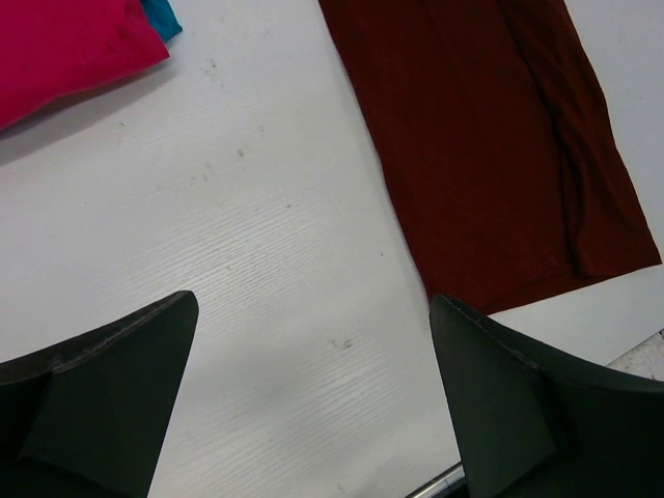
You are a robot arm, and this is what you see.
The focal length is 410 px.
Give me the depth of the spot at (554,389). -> 0.069 metres from the camera.
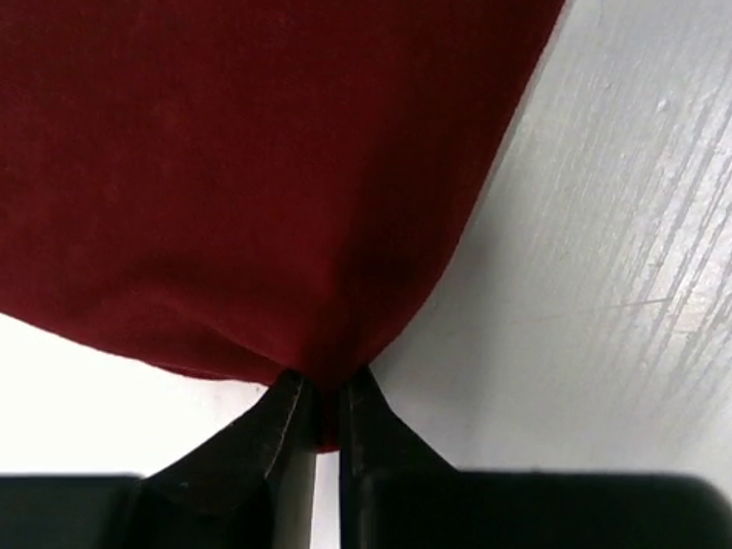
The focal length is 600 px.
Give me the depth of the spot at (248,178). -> 0.135 metres from the camera.
